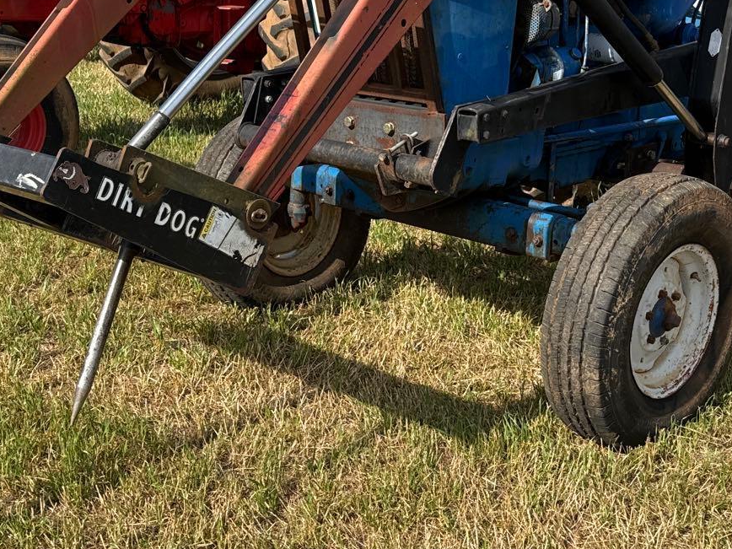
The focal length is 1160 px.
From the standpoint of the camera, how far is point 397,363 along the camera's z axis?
3.82m

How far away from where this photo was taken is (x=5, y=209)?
2.80m

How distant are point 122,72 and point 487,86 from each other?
14.4ft

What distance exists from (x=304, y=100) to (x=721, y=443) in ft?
5.05

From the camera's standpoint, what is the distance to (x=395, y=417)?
3421mm

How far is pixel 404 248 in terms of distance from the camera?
4.95 metres

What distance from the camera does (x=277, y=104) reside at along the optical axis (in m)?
2.72

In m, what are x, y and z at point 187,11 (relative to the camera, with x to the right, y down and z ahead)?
(-1.01, -1.49, 6.51)

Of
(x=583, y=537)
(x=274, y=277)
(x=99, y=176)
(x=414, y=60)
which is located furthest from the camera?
(x=274, y=277)

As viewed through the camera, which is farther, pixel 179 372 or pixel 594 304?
pixel 179 372

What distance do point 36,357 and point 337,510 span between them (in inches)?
55.1

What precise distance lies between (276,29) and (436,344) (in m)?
1.47

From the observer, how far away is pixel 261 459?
315 cm

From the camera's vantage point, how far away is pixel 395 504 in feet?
9.66

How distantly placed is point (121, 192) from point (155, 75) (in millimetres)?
4949

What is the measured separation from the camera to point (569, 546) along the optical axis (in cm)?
278

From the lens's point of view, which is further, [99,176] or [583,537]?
[583,537]

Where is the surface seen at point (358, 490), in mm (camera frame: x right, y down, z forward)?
(-17, 556, 2999)

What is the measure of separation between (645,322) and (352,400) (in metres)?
0.92

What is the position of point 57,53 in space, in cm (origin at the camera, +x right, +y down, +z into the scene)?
(-89, -64, 336)

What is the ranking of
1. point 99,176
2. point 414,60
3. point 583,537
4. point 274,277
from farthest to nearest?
point 274,277
point 414,60
point 583,537
point 99,176

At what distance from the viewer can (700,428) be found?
3.29 metres

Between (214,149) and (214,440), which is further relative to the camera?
(214,149)
